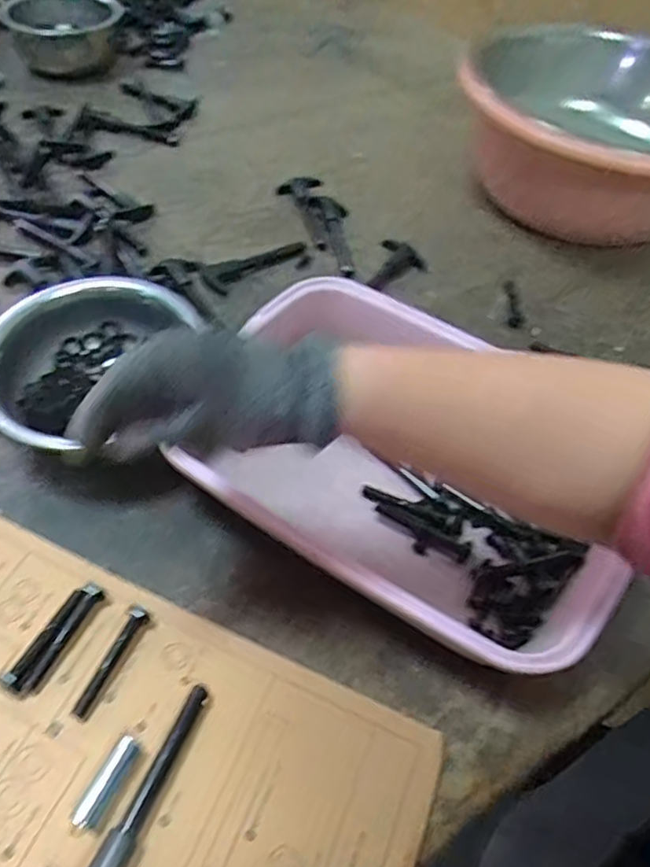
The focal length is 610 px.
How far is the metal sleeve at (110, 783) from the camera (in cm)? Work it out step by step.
Endpoints: (133, 737), (78, 831)
Real size ≈ 6.0 cm
Apparent size = √((133 − 78)² + (831 − 737)²) = 109 px
Depth = focal length × real size ÷ apparent size = 610 × 6.0 ÷ 109 = 33.6 cm
